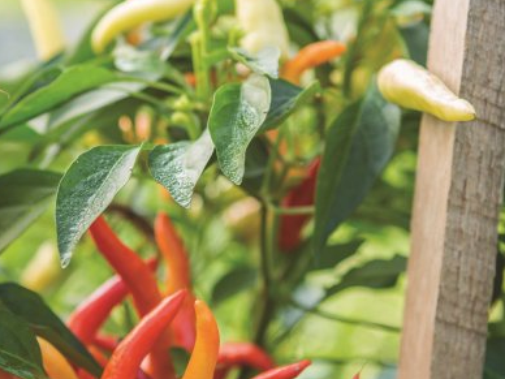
how far away is the spot at (x=177, y=168) from the camera in this shot
(Unit: centimeters) Digits only. 52
Let me know the depth of the pepper plant leaf at (x=353, y=160). (Unit: centimeters) Digits only. 56
distance from camera to the spot at (x=478, y=63), in centimeters? Digits only. 55
Guess how far the spot at (x=349, y=73) is from the lens. (Unit: centimeters) Digits only. 62
Estimate the real-world distance between the spot at (x=473, y=259) and the pepper plant leaf at (x=353, y=160). (Unit: centimeters) Digits only. 5
How far does the spot at (x=473, y=259) lie from the point of view of this shot, in centimeters? Digits only. 57
